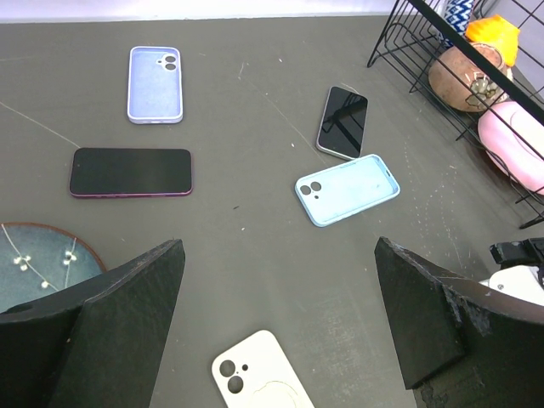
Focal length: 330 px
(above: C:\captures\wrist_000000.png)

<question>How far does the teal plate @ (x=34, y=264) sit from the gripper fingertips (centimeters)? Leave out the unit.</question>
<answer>33</answer>
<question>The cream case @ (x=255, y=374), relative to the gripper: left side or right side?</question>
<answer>left</answer>
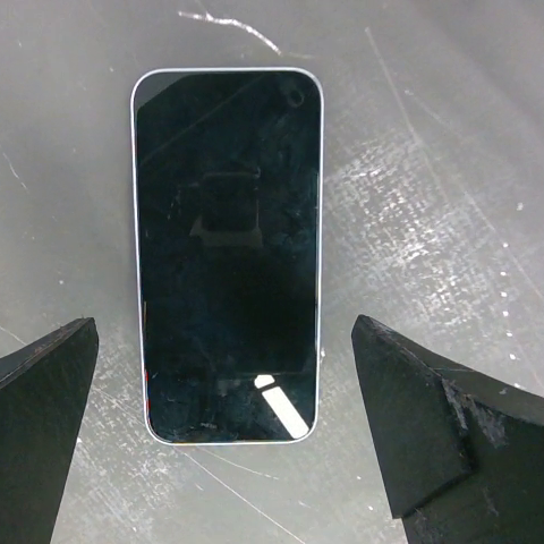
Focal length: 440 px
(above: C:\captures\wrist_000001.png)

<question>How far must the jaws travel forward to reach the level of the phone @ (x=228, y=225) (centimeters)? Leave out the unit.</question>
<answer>4</answer>
